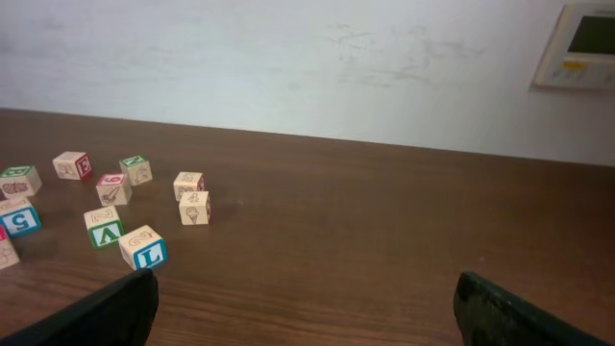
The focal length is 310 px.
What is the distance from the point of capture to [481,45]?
1.704 ft

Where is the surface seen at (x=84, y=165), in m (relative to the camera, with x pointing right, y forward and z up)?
(-0.320, 0.449, 0.009)

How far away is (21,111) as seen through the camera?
2.171 feet

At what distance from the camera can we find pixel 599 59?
50.2cm

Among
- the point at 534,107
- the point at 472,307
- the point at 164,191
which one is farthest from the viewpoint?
the point at 534,107

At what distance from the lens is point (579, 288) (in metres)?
0.328

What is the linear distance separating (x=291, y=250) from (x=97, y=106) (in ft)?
1.834

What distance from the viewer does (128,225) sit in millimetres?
368

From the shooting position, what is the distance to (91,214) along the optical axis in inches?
13.15

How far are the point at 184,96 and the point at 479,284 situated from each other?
2.075 feet

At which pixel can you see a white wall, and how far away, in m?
(287, 58), 0.562 m

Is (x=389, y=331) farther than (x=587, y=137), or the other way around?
(x=587, y=137)

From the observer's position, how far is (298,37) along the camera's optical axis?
543 millimetres

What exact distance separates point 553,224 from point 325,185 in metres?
0.321

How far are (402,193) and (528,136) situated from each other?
1.057 feet

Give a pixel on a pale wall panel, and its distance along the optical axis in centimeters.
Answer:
(579,43), 49.3 centimeters

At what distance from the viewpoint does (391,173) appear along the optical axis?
1.719 feet

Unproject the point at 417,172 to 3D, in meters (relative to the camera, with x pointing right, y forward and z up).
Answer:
(0.193, 0.534, -0.001)

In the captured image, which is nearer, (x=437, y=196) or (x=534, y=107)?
(x=437, y=196)
